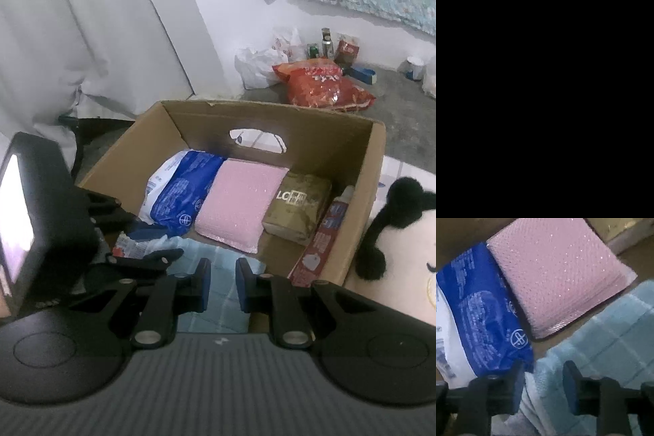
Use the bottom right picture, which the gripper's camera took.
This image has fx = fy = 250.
How far from the camera would you say the flat pink textured pack at pixel x=557, y=266 is? No need to be exact. 18 cm
How far off is the blue-and-white plastic pack at pixel x=485, y=313 from whoever took this picture? No need to be exact. 17 cm
From the flat pink textured pack at pixel x=557, y=266, how far is the blue-and-white plastic pack at pixel x=485, y=313? No need to be exact. 6 cm
For this image, determine the depth of the point at x=520, y=282. No need to be exact. 19 cm
Find the distance between the point at x=466, y=264 and the point at x=638, y=325. No need to be exact. 14 cm
Range to the point at x=639, y=264? No need to be exact. 18 cm
